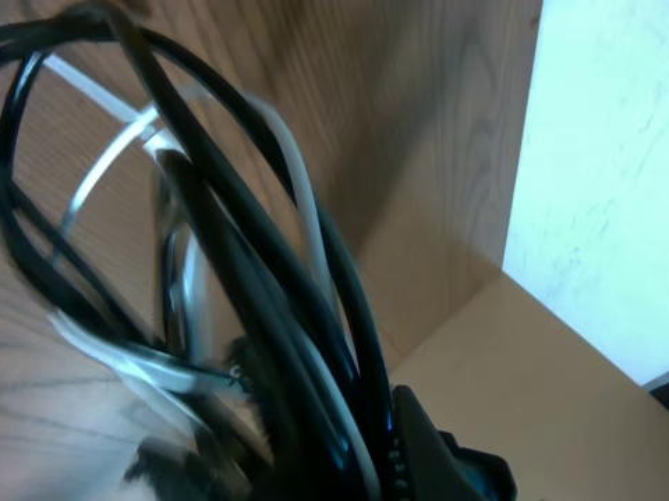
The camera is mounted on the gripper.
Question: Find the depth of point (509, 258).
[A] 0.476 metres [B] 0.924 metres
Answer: B

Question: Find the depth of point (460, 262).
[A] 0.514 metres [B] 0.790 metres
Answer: B

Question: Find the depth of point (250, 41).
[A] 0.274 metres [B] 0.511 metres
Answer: A

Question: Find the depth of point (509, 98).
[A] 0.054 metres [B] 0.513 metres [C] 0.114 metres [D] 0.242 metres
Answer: B

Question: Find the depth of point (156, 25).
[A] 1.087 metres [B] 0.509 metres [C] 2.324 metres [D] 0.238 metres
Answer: D

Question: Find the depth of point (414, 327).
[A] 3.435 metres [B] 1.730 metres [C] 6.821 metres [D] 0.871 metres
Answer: D

